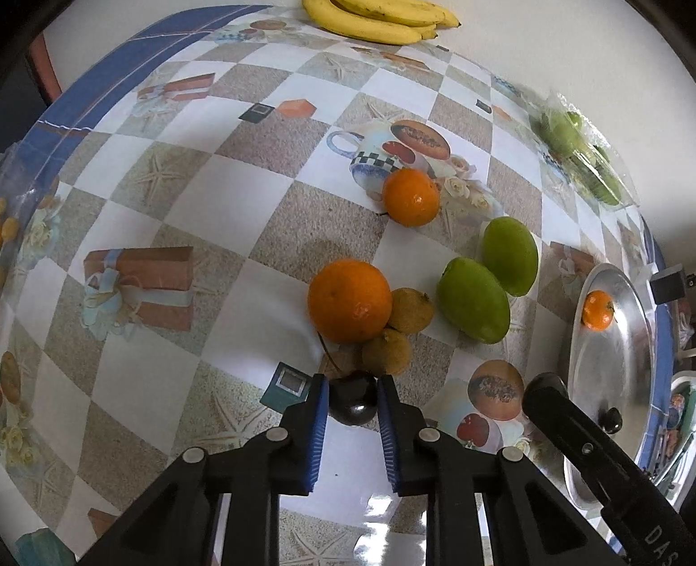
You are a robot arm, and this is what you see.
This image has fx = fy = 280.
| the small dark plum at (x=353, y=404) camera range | 120 mm. |
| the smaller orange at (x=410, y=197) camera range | 150 mm. |
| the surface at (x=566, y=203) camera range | 230 mm. |
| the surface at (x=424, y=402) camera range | 143 mm. |
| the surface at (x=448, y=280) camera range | 141 mm. |
